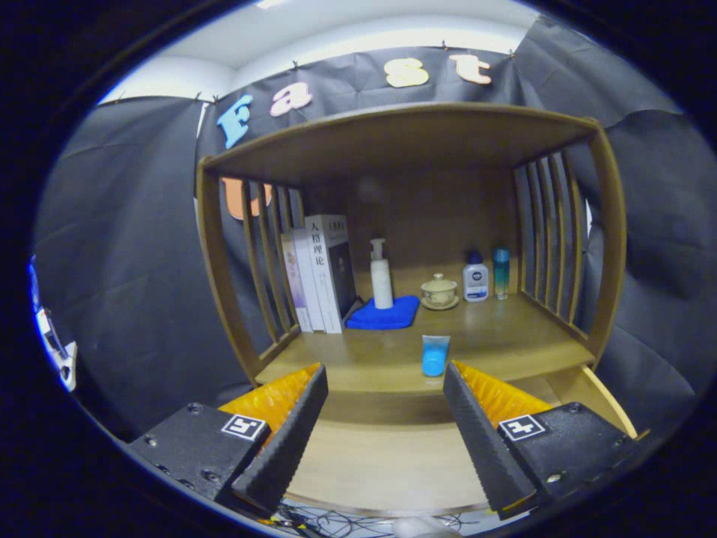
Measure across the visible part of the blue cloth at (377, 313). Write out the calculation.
True span ≈ 13.4 cm
Edge pixels: (352, 315), (415, 311)
Span in the image = sqrt((415 - 352)^2 + (315 - 311)^2) = 63 px
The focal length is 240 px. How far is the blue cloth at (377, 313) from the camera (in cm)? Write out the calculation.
Distance = focal length * true span / span in the image = 240 * 13.4 / 63 = 51.0 cm
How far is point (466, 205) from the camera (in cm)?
53.3
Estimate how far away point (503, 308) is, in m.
0.487
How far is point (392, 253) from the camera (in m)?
0.575
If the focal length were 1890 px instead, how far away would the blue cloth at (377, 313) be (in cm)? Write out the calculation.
Distance = focal length * true span / span in the image = 1890 * 13.4 / 63 = 402.0 cm
